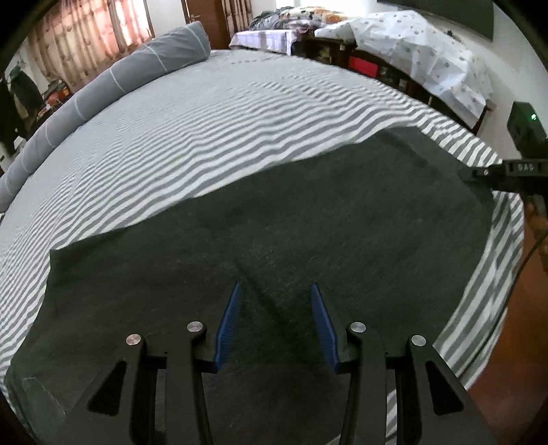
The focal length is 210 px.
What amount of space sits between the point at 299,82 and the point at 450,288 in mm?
390

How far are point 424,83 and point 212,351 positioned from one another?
1.379 metres

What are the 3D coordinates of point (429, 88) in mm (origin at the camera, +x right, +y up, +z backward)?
(848, 785, -714)

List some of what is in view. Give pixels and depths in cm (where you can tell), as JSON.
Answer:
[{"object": "striped bed sheet", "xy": [206, 120], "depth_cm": 25.3}, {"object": "white patterned cloth", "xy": [428, 51]}, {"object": "long grey bolster", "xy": [137, 68]}]

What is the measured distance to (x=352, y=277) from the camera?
0.427ft

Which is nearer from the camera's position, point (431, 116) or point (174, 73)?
point (431, 116)

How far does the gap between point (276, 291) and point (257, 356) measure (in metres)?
0.043

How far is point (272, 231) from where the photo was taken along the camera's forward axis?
0.152 m

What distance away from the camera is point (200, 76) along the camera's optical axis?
17.65 inches

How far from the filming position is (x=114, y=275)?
5.35 inches

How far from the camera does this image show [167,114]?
29.3cm

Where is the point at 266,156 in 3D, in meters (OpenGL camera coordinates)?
(-0.007, 0.072, -0.195)

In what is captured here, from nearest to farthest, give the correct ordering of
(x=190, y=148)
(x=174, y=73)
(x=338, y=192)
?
1. (x=338, y=192)
2. (x=190, y=148)
3. (x=174, y=73)

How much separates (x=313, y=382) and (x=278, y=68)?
57.7cm

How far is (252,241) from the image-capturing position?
0.488 ft

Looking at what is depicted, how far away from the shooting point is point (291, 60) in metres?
0.478

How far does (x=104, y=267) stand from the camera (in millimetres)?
140

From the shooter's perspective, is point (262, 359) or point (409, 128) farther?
point (409, 128)
